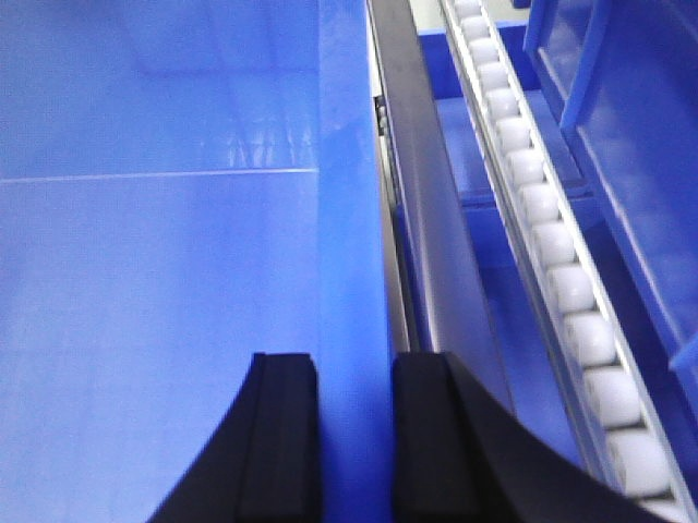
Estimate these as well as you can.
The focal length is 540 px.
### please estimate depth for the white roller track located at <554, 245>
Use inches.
Close to 14.6 inches.

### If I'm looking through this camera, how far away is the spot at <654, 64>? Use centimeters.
About 30.4 centimeters.

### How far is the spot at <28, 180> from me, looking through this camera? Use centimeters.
The depth is 33.1 centimeters.

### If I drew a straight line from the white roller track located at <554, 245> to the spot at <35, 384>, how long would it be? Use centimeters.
I'd say 32.3 centimeters.

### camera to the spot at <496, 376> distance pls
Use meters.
Looks like 0.265 meters.

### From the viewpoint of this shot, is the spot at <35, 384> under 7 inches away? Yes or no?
no

